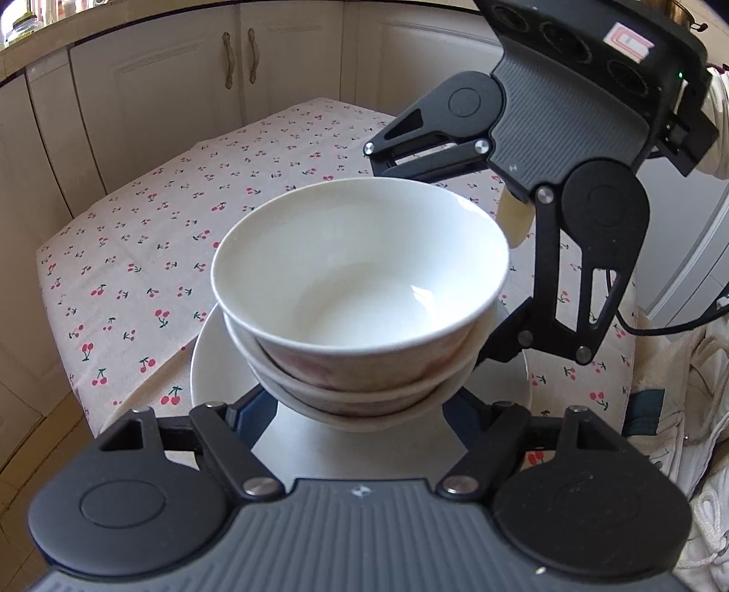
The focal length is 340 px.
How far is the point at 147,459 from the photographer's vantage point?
0.06m

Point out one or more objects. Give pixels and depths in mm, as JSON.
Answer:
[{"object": "white plate", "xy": [210, 364], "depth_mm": 167}, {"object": "cherry-print cloth", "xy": [159, 237], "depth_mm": 290}]

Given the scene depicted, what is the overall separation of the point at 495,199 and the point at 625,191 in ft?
0.90

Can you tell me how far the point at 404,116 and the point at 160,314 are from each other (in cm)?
22.3

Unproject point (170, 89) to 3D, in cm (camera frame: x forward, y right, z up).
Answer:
(50.5, -38.9, 44.2)

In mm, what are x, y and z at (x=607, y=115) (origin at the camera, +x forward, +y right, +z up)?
(100, 106, 82)

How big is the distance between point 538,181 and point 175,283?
0.27m

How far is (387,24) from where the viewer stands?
0.69 m

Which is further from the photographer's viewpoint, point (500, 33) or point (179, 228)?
point (179, 228)

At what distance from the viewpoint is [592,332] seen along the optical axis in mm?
120

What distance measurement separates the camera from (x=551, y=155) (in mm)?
121

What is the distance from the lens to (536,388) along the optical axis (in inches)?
8.26

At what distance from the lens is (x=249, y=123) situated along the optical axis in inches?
28.60

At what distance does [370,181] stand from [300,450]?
0.14 meters

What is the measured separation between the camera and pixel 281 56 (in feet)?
2.20

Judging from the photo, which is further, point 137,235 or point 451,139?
point 137,235

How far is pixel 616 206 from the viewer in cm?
10.6
